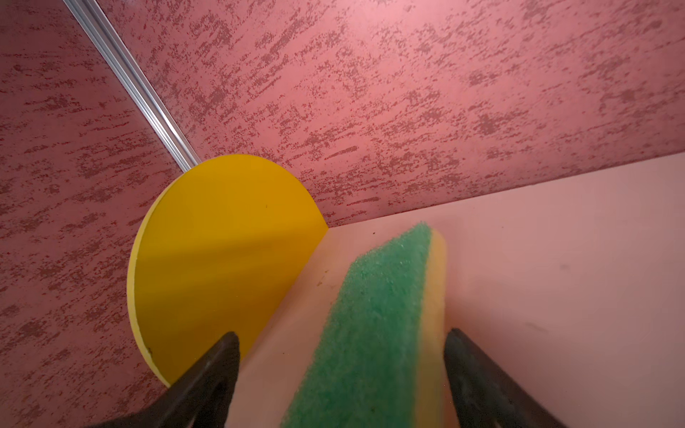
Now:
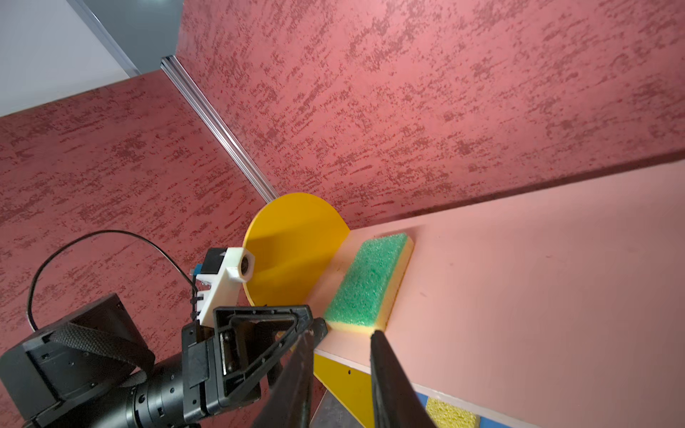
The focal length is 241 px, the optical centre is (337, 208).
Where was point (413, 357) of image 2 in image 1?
out of view
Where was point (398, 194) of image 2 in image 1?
[386, 188]
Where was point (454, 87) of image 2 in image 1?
[492, 34]
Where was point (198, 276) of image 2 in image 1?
moved
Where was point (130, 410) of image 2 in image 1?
out of view
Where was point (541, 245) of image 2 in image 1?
out of view
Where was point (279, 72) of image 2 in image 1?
[238, 0]
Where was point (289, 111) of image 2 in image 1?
[247, 62]
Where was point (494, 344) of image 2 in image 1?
out of view
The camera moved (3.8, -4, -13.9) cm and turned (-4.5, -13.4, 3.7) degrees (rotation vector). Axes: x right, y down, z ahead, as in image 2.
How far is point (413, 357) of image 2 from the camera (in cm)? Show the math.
Match in image 1: out of view, so can't triangulate
Depth by eye ≈ 18.9 cm
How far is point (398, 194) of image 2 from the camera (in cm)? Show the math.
Match in image 1: (386, 188)
Lens distortion: small
Without the rotation = (386, 188) rotated by (4.5, 13.4, -3.7) degrees = (447, 161)
Disparity in x = 447 − 398 = 49 px
Pixels from centre = 447 − 337 = 110 px
Depth = (focal length × move right − pixels from centre × move ahead) ÷ disparity = (241 × 3.8 − 110 × (-13.9)) ÷ 49 = (915.8 − (-1529)) ÷ 49 = 2444.8 ÷ 49 = 49.9 cm
